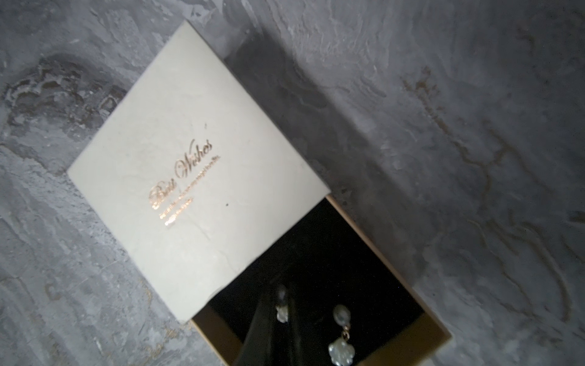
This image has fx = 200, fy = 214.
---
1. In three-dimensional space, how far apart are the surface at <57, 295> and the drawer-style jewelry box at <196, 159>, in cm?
Approx. 16 cm
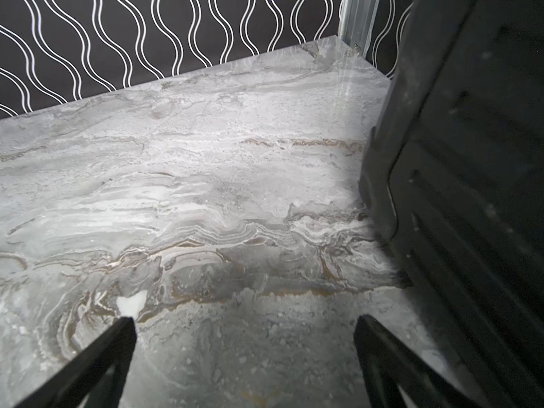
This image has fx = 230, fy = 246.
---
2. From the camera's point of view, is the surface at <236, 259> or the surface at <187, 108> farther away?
The surface at <187, 108>
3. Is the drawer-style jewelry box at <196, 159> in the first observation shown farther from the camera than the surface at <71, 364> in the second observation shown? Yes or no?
Yes
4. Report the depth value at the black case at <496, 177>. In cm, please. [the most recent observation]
Approx. 8 cm
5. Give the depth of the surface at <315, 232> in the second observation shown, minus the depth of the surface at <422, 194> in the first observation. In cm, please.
6 cm
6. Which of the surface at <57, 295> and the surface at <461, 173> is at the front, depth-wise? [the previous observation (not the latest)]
The surface at <461, 173>
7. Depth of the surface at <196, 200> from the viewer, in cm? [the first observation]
Approx. 9 cm
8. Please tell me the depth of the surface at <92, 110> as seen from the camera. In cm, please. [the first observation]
Approx. 13 cm
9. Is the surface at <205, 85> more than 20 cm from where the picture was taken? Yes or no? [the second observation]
Yes
